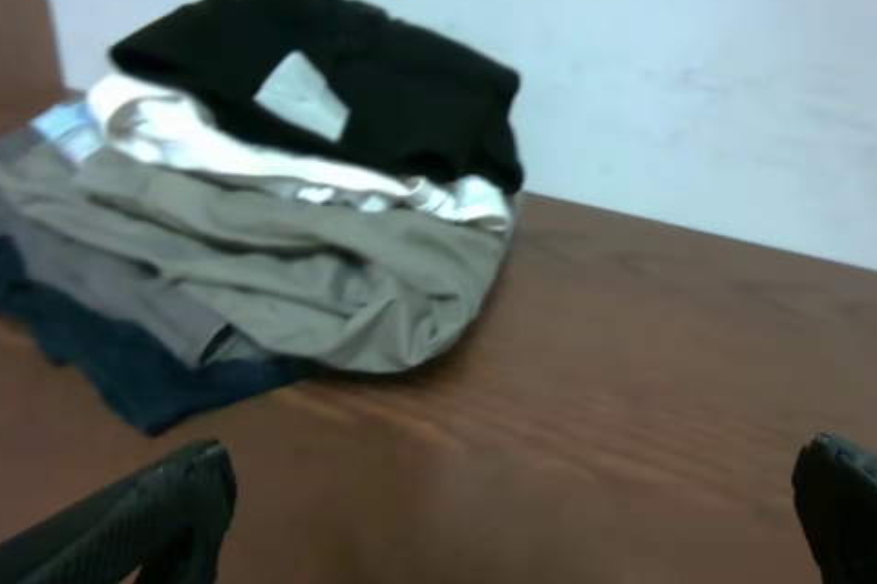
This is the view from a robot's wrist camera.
### Out of the black garment at pixel (426, 92) and the white garment at pixel (154, 123), which one is the farther away?
black garment

### depth of the khaki garment at pixel (349, 285)
Use m.
0.300

### Straight-line distance, the khaki garment at pixel (349, 285) to the white garment at pixel (154, 123) in m?
0.147

### Actual length of the black garment at pixel (426, 92), please. Use m.
0.232

